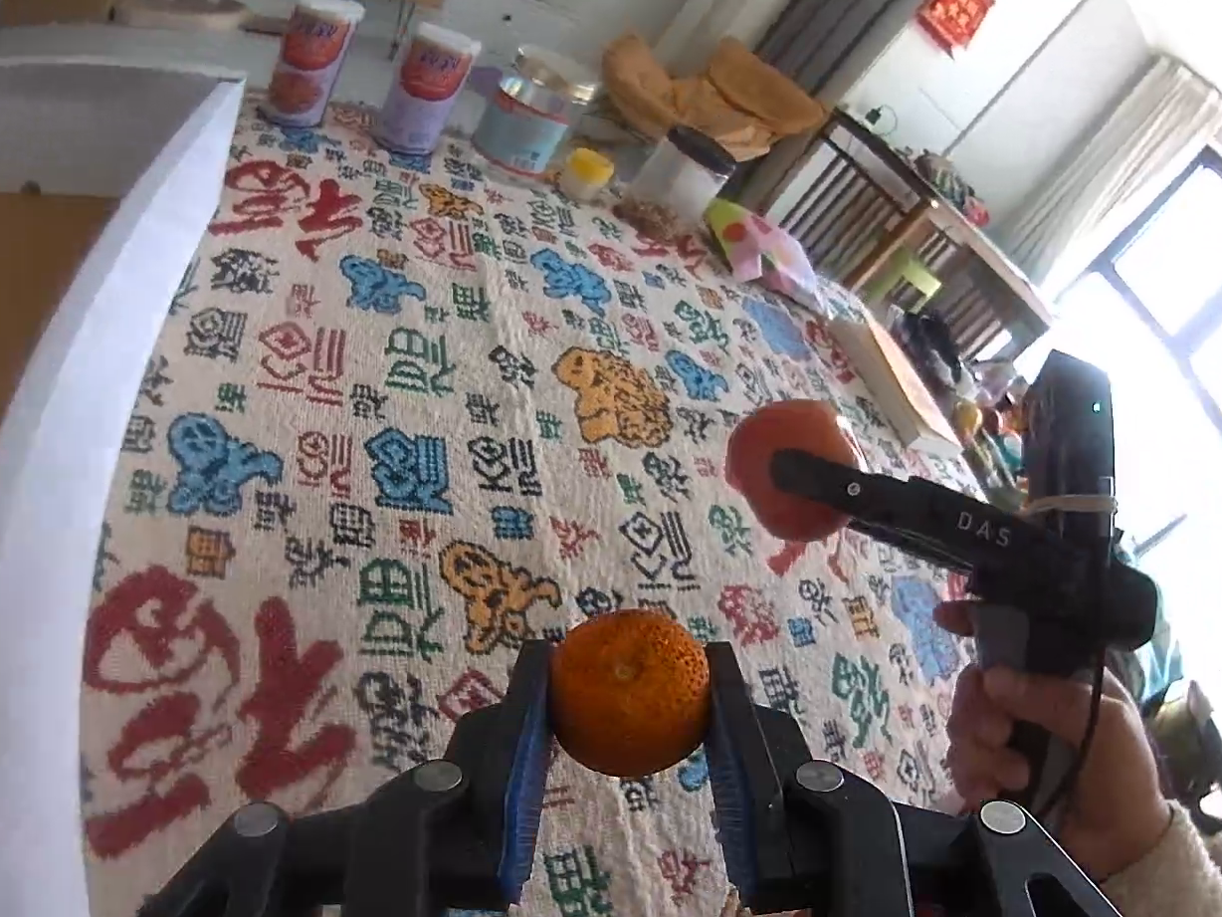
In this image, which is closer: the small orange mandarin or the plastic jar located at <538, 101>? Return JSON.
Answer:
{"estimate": "small orange mandarin"}
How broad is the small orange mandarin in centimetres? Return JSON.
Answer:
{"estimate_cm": 2.9}
